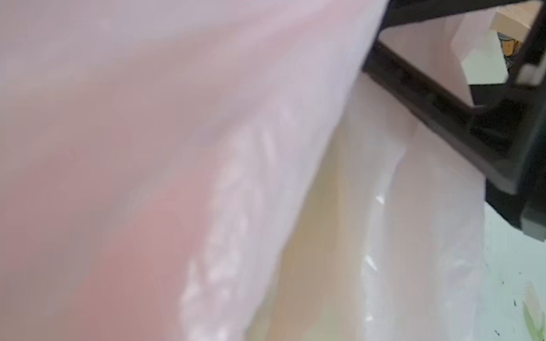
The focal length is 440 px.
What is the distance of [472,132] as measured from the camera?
0.135 metres

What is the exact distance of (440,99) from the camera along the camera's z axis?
0.455 ft

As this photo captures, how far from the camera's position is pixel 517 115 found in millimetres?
131

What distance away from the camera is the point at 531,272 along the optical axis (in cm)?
52.5

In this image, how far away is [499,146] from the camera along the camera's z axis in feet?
0.434
